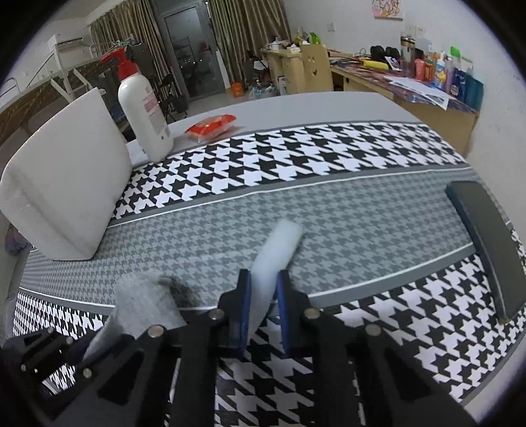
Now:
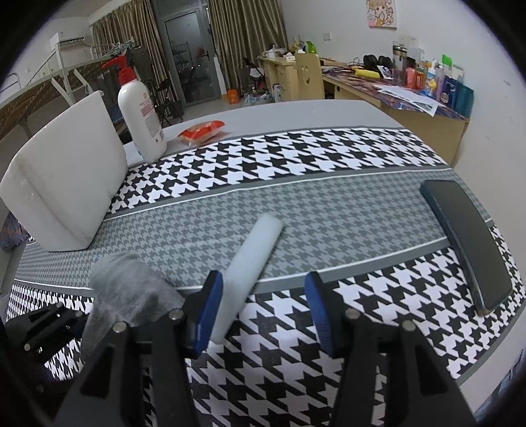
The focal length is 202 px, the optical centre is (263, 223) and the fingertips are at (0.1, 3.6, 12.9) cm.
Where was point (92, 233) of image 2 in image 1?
[96, 242]
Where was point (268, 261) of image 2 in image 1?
[298, 277]
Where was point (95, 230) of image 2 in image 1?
[99, 238]
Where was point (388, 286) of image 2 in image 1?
[421, 299]
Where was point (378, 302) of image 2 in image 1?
[412, 317]
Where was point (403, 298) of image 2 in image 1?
[435, 310]
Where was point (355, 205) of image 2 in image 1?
[385, 210]
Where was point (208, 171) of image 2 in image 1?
[221, 171]
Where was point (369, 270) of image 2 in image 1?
[404, 283]
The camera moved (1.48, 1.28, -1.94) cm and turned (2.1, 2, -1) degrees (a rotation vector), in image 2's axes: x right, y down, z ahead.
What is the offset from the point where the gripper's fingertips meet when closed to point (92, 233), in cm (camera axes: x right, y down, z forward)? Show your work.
In image 1: (96, 242)
Lens distortion: too large to triangulate
Estimated depth ≈ 19.4 cm
Right of the camera ≈ -22.5 cm
Down from the camera ≈ 1.2 cm
From the fingertips = (right, down, depth) - fingertips = (-22.5, 1.2, 19.4) - (0.1, 3.6, 12.9) = (-22.6, -2.4, 6.5) cm
If I closed now, would that point be between the fingertips? no
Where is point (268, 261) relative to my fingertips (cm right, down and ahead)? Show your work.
In image 1: (298, 277)
Lens distortion: small
Corrected for the turn = (298, 277) rotated by (-2.1, -2, 1) degrees = (290, 285)
Parallax in y = 285 - 261 = 24 px
Pixels from centre = 285 - 223 = 62 px
Depth = (focal length × move down - pixels from centre × move ahead) / parallax = (202 × 1.28 - 62 × (-1.94)) / 24 = (258.56 - (-120.28)) / 24 = 378.84 / 24 = 15.8 cm
Right of the camera = (x - centre x) × depth / focal length = (268 - 263) × 15.8 / 202 = 0.4 cm
Down from the camera = (y - centre y) × depth / focal length = (261 - 223) × 15.8 / 202 = 3.0 cm
From the fingertips = (right, down, depth) - fingertips = (0.4, 3.0, 15.8) - (0.1, 3.6, 12.9) = (0.3, -0.6, 2.9) cm
If I closed now, would that point be between the fingertips? no
